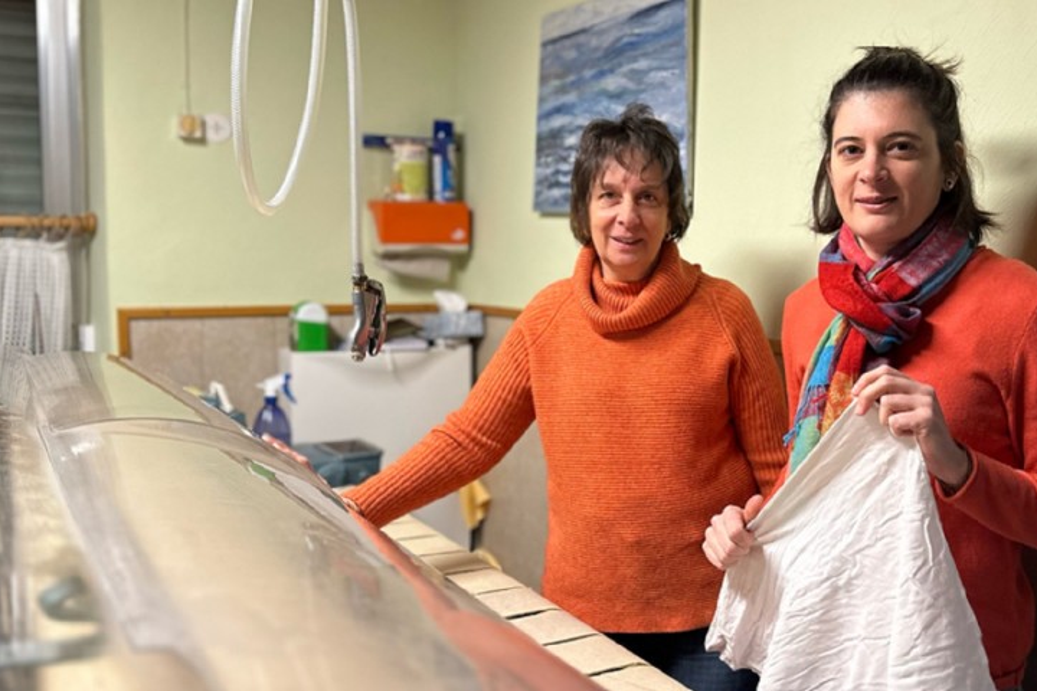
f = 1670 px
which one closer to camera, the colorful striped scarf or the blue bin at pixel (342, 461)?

colorful striped scarf

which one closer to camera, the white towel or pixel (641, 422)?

white towel

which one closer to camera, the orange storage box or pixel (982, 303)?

pixel (982, 303)

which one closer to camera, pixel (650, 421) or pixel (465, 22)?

pixel (650, 421)

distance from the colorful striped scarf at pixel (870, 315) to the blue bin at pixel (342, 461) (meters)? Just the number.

1.54

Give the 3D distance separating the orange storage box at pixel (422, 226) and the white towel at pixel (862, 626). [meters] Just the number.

2.32

